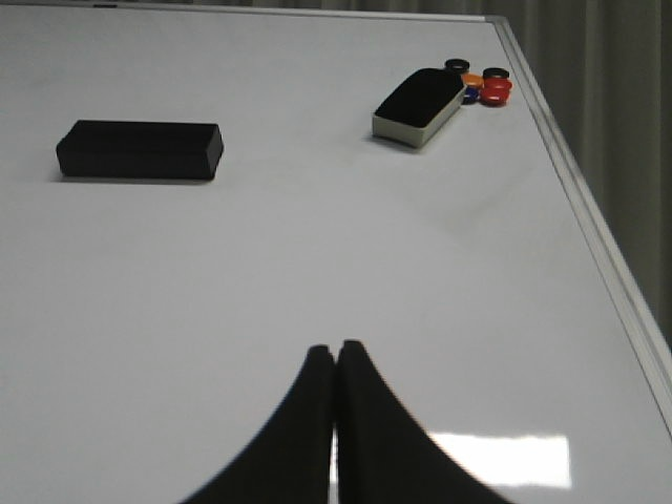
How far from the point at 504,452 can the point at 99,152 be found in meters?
0.385

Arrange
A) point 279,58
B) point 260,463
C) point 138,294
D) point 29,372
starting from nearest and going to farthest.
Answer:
1. point 260,463
2. point 29,372
3. point 138,294
4. point 279,58

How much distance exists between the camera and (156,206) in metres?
0.433

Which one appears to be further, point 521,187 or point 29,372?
point 521,187

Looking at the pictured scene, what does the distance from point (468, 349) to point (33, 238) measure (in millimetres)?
334

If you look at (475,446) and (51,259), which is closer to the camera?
(475,446)

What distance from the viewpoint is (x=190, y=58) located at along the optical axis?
2.163 ft

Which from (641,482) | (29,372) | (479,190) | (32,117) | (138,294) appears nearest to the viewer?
(641,482)

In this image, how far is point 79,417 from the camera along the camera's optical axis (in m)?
0.288

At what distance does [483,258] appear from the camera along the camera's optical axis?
39.5cm

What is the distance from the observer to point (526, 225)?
427mm

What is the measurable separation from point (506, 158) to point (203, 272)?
1.020 ft

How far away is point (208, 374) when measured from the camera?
31.1 centimetres

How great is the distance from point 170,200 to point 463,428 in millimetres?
296

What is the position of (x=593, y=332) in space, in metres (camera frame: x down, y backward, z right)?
(0.060, -0.343, 0.168)

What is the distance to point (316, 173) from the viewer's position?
0.478m

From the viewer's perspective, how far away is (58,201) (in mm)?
437

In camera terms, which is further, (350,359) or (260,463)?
(350,359)

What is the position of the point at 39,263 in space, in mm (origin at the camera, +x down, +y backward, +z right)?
(16, -380, -220)

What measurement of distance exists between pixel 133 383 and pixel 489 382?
0.695 feet

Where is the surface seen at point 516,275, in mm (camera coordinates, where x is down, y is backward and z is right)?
(26, -382, 130)

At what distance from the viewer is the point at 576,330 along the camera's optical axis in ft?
1.128

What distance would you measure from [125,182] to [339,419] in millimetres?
416
